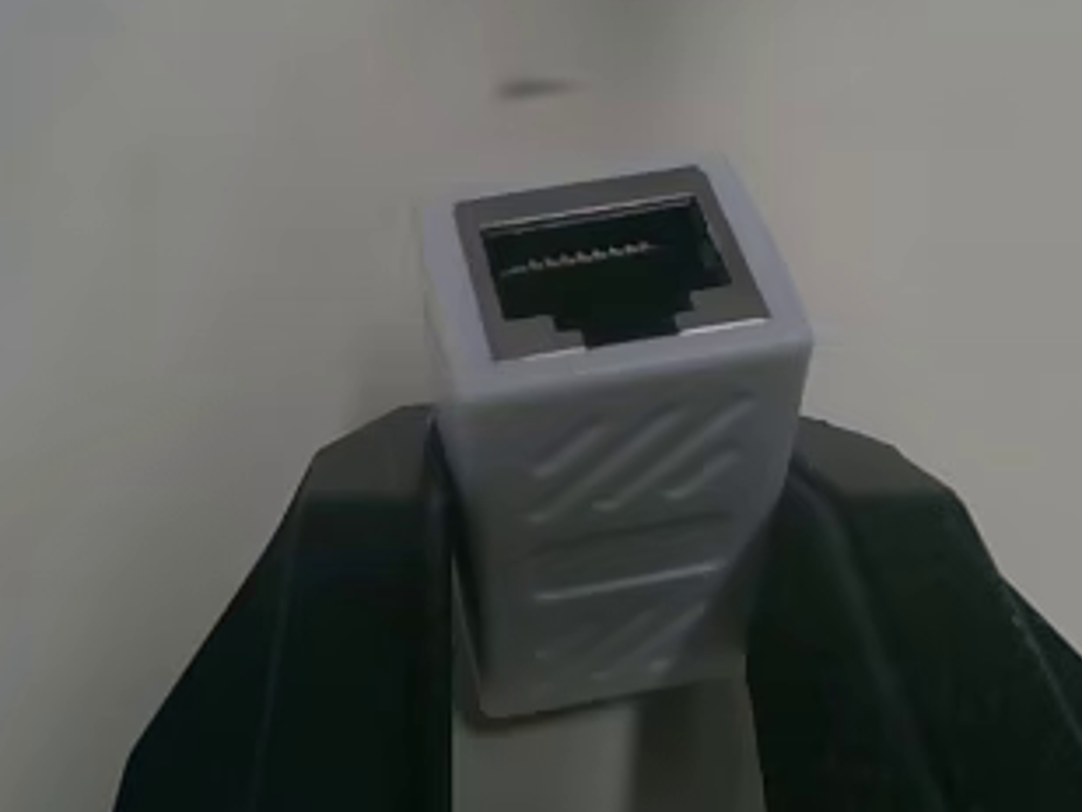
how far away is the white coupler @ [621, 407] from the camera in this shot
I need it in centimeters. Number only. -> 7.9
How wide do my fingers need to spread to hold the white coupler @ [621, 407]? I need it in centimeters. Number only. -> 2.0
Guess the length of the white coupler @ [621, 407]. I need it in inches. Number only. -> 1.4
